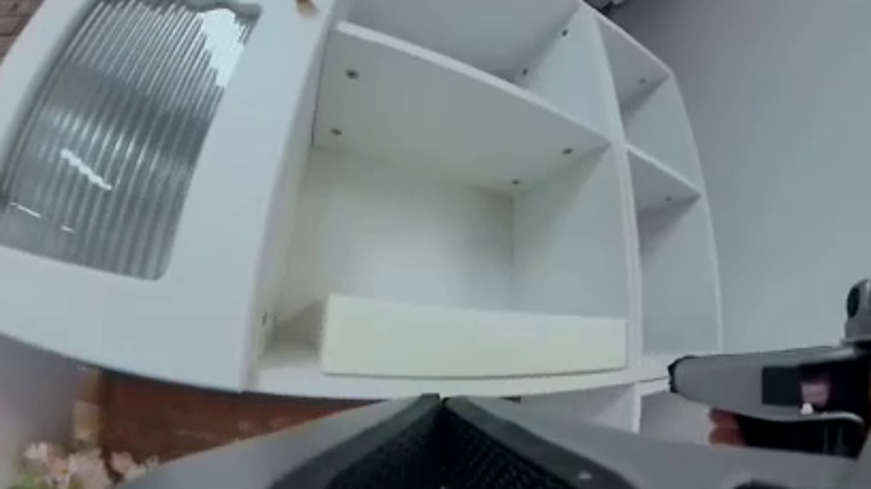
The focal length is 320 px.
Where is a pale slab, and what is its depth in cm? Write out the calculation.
Position in the image: (468, 336)
Endpoints: (470, 377), (476, 307)
Span in pixels = sqrt((476 - 470)^2 + (377 - 307)^2) = 70 px
True span ≈ 5.9 cm
Distance = focal length * true span / span in pixels = 320 * 5.9 / 70 = 27.0 cm
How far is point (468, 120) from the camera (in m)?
0.410
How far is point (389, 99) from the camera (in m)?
0.376
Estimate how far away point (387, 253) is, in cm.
50.6
